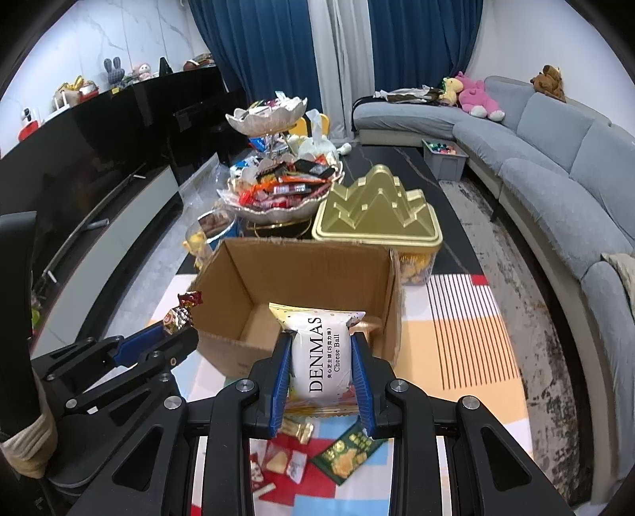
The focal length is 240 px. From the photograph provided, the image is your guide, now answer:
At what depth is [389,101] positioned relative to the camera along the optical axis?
5.039 feet

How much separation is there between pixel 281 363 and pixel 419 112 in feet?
6.346

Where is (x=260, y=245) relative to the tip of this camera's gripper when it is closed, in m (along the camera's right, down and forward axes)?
(-0.080, -0.072, 0.181)

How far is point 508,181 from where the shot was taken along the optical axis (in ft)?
2.703

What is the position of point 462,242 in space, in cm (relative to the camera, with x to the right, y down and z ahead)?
(31.6, -6.9, 47.9)

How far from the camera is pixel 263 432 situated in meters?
0.062

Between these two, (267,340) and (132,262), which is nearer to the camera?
(267,340)

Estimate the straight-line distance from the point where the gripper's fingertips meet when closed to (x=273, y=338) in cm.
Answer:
25.5

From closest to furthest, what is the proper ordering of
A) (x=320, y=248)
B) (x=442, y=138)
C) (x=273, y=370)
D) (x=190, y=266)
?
1. (x=273, y=370)
2. (x=320, y=248)
3. (x=190, y=266)
4. (x=442, y=138)

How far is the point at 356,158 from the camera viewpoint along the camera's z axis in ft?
2.700

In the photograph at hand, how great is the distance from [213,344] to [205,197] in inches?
16.65

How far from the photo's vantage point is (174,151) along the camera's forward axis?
53.69 inches

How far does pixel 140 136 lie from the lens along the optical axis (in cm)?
118.9

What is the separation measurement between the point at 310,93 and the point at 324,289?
2.401m

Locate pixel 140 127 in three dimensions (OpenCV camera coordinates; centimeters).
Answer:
(-127.3, -102.7, 113.9)

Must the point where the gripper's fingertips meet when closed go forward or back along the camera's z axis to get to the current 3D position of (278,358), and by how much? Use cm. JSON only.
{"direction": "back", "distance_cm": 3.6}

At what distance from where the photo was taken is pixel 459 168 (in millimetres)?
1351

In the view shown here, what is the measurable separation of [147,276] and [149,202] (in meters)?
0.467

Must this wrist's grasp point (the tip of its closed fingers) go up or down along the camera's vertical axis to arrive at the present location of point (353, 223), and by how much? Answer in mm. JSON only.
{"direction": "up", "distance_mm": 112}

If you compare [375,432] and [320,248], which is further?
[320,248]

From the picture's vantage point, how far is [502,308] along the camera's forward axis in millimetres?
764

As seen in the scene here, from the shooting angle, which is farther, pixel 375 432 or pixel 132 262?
pixel 132 262

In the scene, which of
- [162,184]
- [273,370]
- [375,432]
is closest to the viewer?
[375,432]

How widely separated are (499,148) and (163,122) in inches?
80.65

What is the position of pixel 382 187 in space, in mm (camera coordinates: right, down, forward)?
(89, -125, 332)

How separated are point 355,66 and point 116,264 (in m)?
2.567

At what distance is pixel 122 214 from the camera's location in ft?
3.260
